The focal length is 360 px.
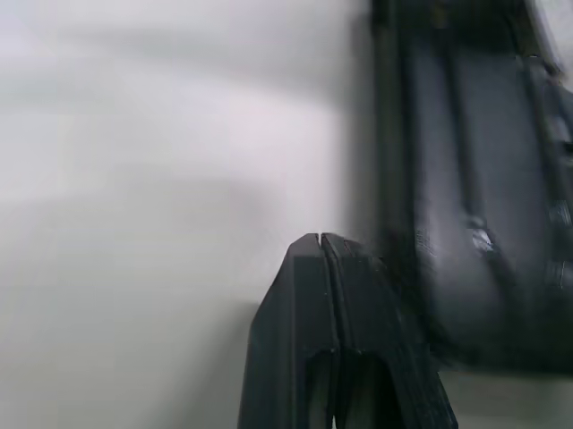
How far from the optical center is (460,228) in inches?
3.92

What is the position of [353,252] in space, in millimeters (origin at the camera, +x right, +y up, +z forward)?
(14, -8, 76)

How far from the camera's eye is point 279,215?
5.15 inches

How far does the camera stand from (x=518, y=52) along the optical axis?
13.6cm

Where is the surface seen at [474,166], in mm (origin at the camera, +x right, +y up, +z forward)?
(59, 16, 112)

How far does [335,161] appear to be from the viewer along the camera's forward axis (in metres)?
0.14

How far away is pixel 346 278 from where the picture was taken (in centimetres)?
6.8

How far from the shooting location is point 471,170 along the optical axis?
111mm

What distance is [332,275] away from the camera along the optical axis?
6.9cm

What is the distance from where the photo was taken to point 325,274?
0.227 feet

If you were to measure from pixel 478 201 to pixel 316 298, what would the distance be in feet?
0.23

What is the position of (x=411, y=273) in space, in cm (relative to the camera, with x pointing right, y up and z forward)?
(3.2, -1.5, 9.2)

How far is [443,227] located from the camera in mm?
99
